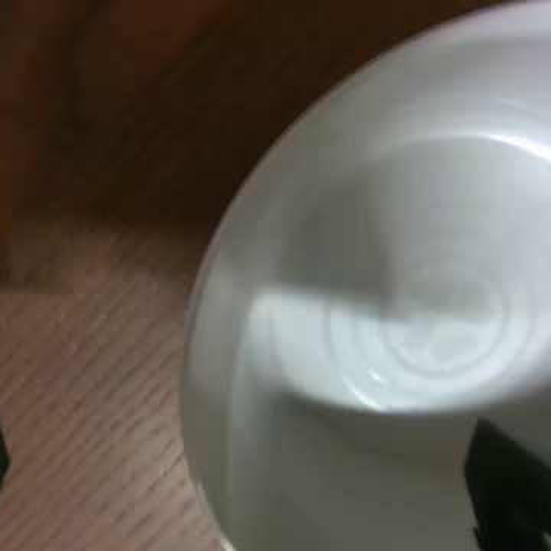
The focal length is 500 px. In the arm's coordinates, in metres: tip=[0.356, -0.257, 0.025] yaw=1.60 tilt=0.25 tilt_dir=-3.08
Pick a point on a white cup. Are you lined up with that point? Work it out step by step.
White cup: at (462, 273)
Spot straight below the gripper: (229, 385)
Offset right in the picture ≈ 0.057 m
Offset up in the picture ≈ 0.030 m
Picture right, in the arm's axes = (cos(yaw), sin(yaw)) = (cos(1.60), sin(1.60)) = (-0.029, 1.000)
Picture up, in the arm's axes = (-sin(yaw), cos(yaw)) = (-1.000, -0.029)
Move = offset right · picture right + offset up · picture up = 0.057 · (-0.029, 1.000) + 0.030 · (-1.000, -0.029) = (-0.032, 0.056) m
New position = tip + move = (0.356, -0.257) + (-0.032, 0.056) = (0.324, -0.201) m
Length of the move = √((-0.032)² + 0.056²) = 0.064 m
Lined up (within 0.02 m)? 0.064 ≥ 0.02, so no
